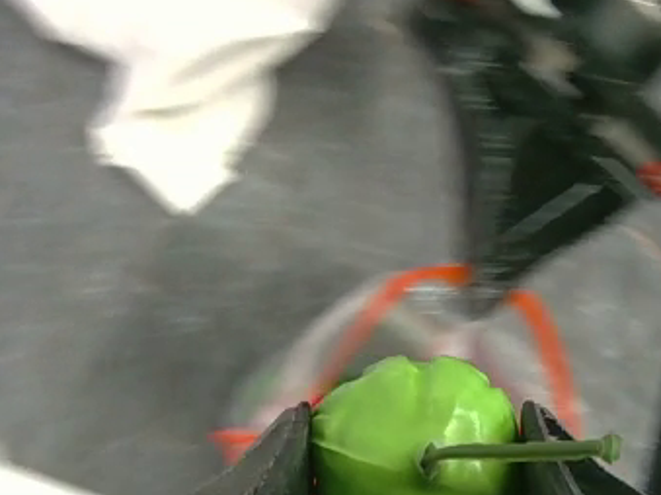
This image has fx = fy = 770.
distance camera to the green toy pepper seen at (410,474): 11.9 cm
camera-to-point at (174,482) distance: 49.6 cm
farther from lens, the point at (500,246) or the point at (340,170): The point at (340,170)
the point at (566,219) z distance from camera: 28.1 cm
